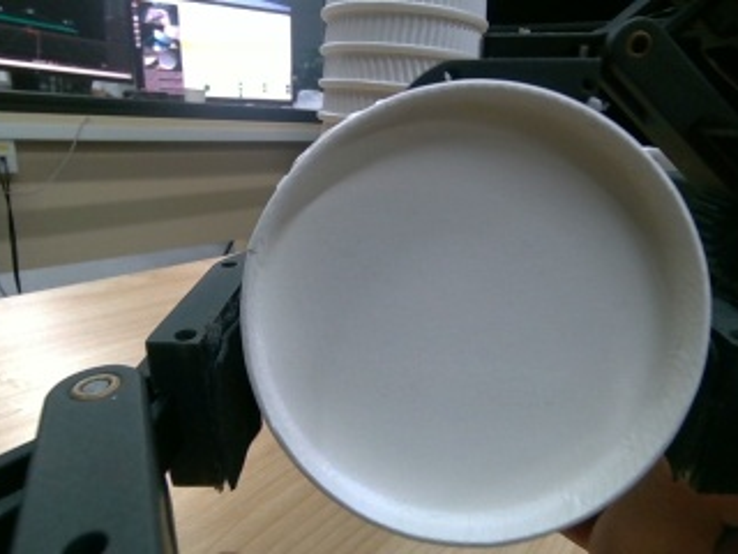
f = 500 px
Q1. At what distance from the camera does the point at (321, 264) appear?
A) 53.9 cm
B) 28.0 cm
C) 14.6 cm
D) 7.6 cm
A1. D

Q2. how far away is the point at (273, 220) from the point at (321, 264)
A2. 1.0 cm.

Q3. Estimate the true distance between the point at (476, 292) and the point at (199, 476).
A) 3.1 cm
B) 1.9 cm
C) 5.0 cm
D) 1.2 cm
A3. C

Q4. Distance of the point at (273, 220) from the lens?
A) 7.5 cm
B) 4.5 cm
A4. A

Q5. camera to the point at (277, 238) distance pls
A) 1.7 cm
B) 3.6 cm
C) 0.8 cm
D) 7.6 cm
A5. D

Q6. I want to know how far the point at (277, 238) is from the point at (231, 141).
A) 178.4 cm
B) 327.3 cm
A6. A

